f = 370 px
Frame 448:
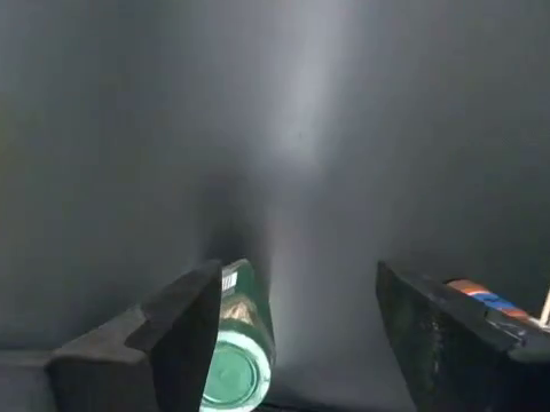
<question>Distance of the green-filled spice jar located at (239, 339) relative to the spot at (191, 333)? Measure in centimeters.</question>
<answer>8.1 centimetres.</answer>
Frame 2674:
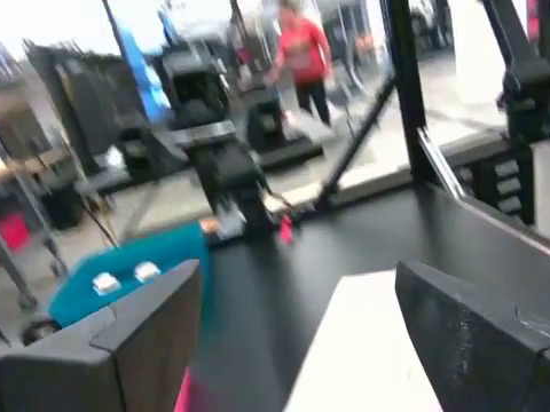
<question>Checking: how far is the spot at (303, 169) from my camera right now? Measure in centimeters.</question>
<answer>112.3 centimetres.</answer>
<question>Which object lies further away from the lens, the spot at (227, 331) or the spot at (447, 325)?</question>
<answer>The spot at (227, 331).</answer>
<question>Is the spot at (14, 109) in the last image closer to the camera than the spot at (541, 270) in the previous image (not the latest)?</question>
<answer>No.</answer>
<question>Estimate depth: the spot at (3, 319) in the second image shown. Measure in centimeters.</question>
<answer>268.4 centimetres.</answer>
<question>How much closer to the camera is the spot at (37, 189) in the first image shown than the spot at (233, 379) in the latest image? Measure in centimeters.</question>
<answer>17.8 centimetres.</answer>
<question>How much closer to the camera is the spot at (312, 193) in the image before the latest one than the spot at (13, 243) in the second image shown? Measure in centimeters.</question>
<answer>262.8 centimetres.</answer>
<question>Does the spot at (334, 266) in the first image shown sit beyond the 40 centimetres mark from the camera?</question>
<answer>No.</answer>
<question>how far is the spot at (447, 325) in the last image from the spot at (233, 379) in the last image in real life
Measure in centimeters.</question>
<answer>39.1 centimetres.</answer>
